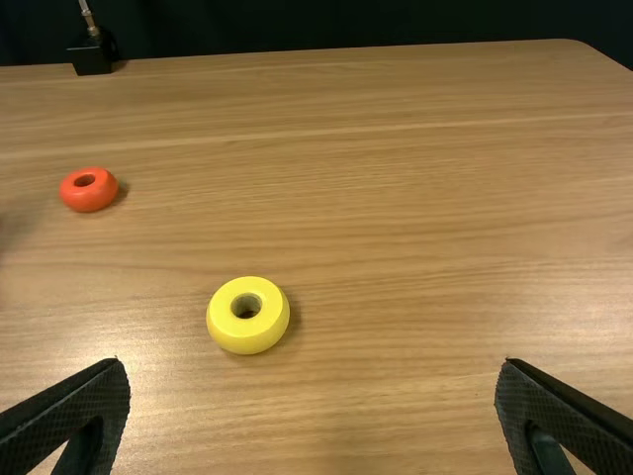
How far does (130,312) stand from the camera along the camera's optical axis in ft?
0.810

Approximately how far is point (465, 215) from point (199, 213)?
21.5cm

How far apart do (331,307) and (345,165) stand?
15.7 centimetres

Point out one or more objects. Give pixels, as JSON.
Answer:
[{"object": "yellow ring", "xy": [248, 339]}]

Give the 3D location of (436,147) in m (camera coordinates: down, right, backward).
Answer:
(-0.090, 0.124, -0.375)

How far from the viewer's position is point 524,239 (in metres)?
0.287

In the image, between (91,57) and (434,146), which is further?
(91,57)

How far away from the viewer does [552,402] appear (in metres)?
0.072

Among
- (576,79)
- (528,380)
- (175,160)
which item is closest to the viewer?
(528,380)

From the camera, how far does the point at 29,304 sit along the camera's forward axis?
0.253 meters

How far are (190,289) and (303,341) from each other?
0.284 ft

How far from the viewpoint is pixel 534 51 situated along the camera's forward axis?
54.6 cm

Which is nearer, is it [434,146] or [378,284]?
[378,284]

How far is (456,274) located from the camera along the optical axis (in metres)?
0.265

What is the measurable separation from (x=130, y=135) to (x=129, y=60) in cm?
21.5

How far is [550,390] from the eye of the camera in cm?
7.4

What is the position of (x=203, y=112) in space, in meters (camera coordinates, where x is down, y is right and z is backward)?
(-0.144, -0.121, -0.434)

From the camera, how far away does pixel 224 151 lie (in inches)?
14.84
